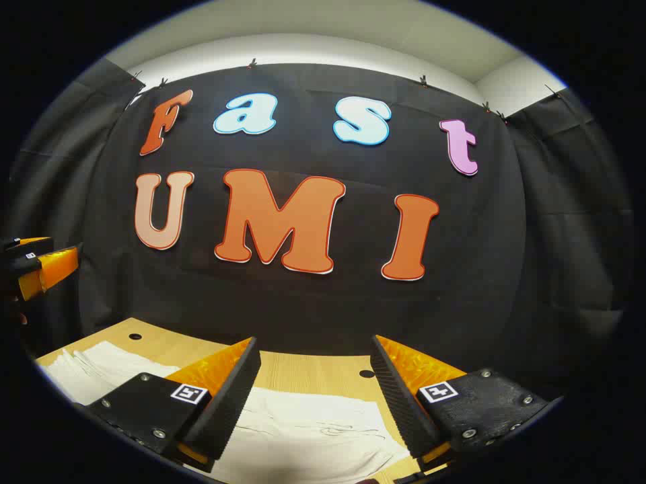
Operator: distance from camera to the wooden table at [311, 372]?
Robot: ~567 millimeters
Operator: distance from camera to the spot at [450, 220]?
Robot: ~615 millimeters
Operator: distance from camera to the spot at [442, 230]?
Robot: ~616 millimeters
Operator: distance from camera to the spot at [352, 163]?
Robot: ~575 millimeters
